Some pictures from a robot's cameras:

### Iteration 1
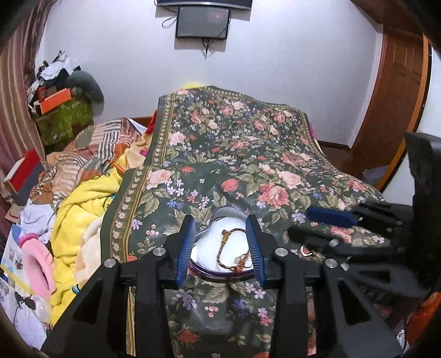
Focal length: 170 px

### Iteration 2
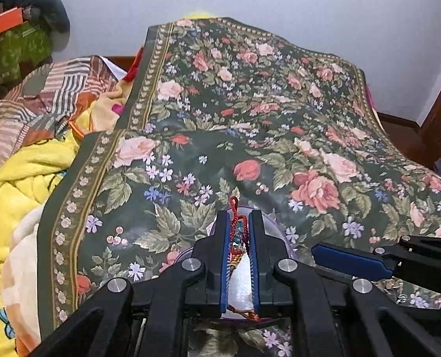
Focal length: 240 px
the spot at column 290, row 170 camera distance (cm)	25
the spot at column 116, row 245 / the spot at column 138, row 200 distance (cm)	5
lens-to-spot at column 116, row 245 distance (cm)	19
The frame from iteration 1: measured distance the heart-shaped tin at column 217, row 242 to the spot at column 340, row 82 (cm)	204
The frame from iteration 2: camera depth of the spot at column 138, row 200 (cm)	22
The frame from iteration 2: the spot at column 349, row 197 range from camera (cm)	25
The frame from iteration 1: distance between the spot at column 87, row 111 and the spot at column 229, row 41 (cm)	137
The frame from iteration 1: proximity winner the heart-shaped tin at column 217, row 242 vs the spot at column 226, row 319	spot at column 226, row 319
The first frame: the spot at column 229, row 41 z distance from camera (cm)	103
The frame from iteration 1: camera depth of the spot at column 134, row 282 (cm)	6
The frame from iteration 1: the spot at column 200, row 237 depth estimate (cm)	21
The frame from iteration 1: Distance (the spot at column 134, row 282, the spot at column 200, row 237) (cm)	15
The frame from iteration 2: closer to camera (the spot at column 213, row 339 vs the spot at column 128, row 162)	spot at column 213, row 339
